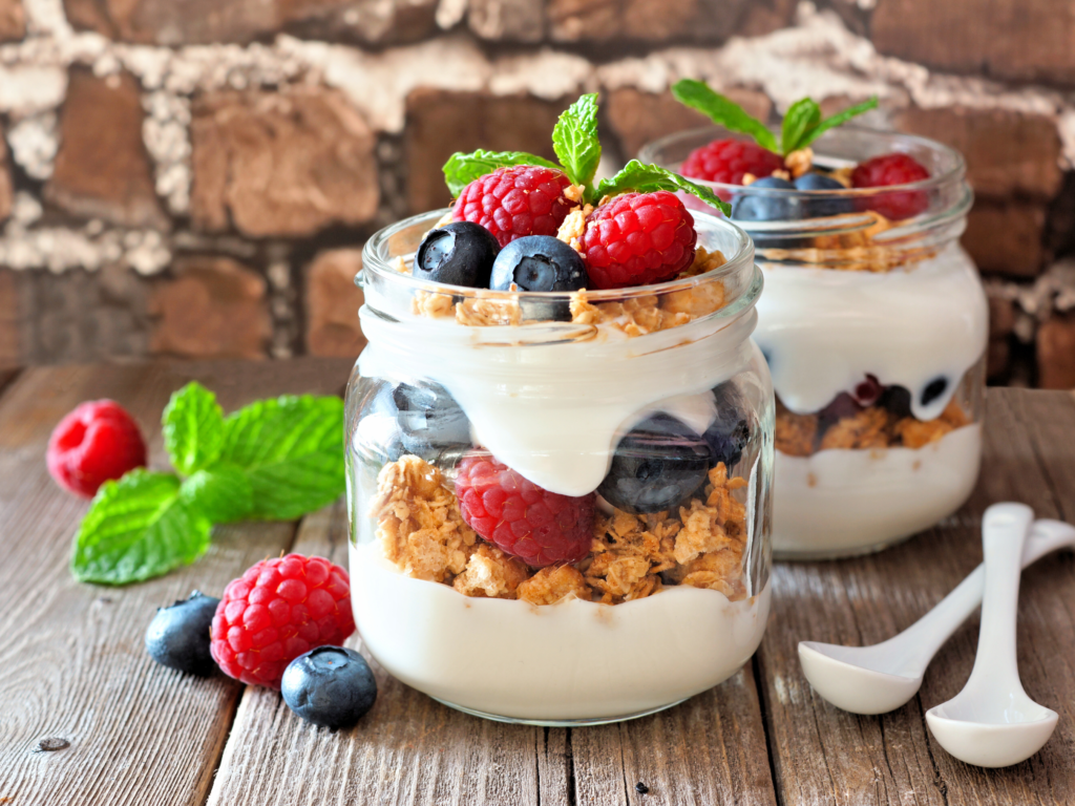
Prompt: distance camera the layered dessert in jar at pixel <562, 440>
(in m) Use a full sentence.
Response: Relative to the camera, the layered dessert in jar at pixel <562, 440> sits at a depth of 0.293 m.

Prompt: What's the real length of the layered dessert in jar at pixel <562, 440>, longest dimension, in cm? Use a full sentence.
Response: Taking its longest dimension, the layered dessert in jar at pixel <562, 440> measures about 10.6 cm.

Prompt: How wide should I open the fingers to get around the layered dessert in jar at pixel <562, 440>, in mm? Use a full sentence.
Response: A gripper closing on the layered dessert in jar at pixel <562, 440> needs an opening of about 74 mm.

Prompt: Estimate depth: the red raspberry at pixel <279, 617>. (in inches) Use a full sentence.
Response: The red raspberry at pixel <279, 617> lies at roughly 12.8 in from the camera.

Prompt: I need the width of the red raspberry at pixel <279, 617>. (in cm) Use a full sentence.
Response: The width across the red raspberry at pixel <279, 617> works out to 1.9 cm.

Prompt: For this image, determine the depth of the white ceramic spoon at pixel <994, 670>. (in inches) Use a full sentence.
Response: The camera sees the white ceramic spoon at pixel <994, 670> at a depth of 12.6 in.

